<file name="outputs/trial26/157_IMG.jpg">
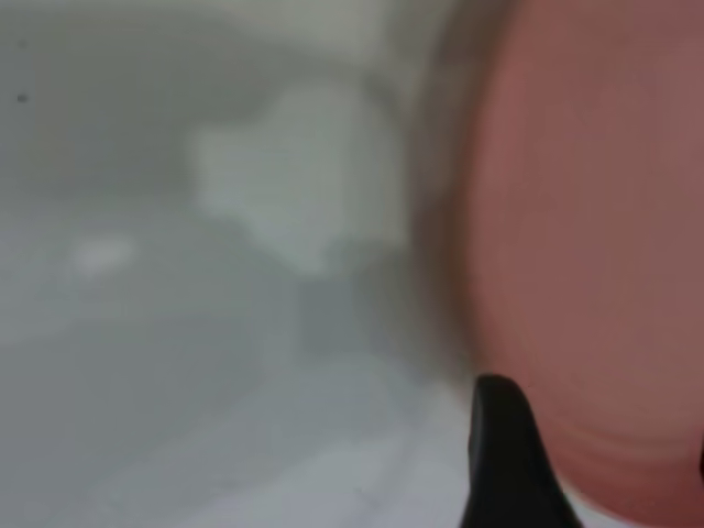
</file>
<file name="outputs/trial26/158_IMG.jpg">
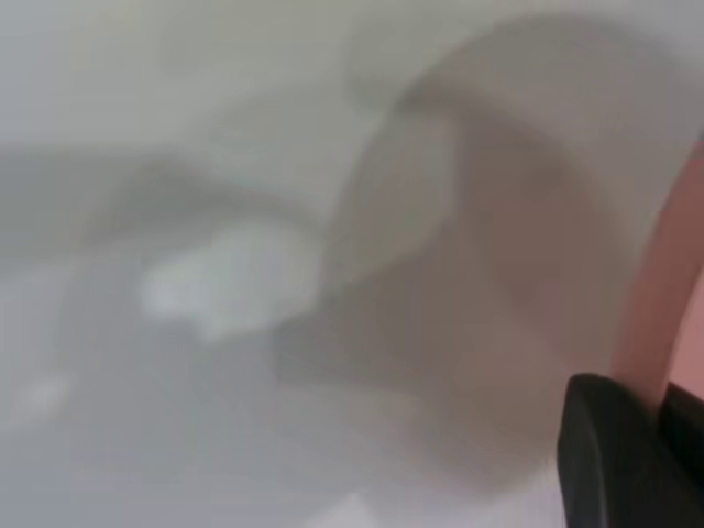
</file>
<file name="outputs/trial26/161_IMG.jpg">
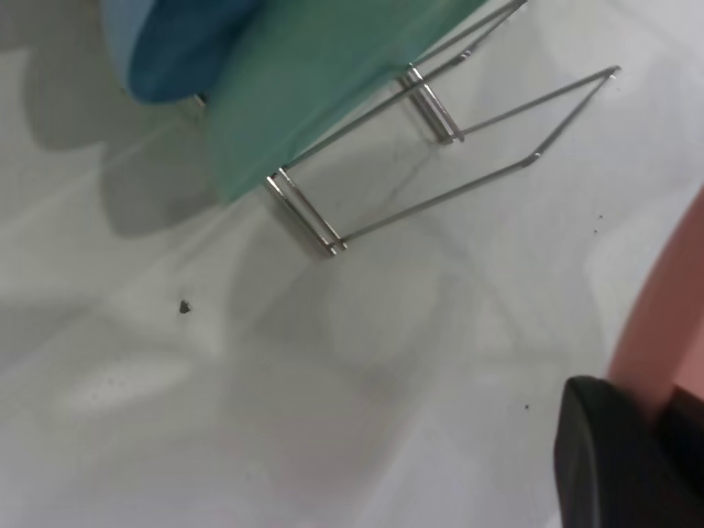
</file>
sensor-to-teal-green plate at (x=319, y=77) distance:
12cm
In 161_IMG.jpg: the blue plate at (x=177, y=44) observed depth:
16cm
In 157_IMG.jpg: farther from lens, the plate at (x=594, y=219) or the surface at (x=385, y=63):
the plate at (x=594, y=219)
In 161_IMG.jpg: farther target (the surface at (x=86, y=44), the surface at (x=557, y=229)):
the surface at (x=557, y=229)
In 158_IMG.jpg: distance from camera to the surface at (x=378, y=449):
21cm
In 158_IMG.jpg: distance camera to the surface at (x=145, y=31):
18cm
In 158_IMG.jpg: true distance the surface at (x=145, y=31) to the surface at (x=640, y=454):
16cm
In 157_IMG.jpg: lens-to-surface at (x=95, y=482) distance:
16cm
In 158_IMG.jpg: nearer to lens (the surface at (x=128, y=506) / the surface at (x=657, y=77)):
the surface at (x=128, y=506)
